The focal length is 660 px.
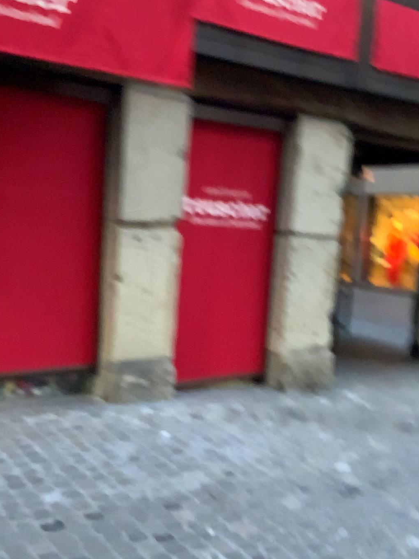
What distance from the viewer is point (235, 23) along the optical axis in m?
4.70

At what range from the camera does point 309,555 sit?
2.79m

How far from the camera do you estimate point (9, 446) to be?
356cm

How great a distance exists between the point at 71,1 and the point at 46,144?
1228 millimetres

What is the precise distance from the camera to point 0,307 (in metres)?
4.30

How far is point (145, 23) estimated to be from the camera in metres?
3.63

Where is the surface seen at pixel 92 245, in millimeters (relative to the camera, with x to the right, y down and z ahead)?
(-809, -233, 4609)

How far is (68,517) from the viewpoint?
285cm

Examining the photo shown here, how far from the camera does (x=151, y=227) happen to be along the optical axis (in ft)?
15.5

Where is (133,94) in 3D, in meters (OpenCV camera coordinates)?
(-0.52, -1.25, 4.49)

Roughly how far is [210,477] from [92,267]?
1787 mm

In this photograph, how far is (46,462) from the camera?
341 cm

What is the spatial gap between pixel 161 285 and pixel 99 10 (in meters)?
2.05

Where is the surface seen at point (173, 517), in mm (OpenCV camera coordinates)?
(-161, 1068, 2969)

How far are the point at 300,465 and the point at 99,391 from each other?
1519mm

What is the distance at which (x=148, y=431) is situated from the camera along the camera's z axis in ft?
13.4
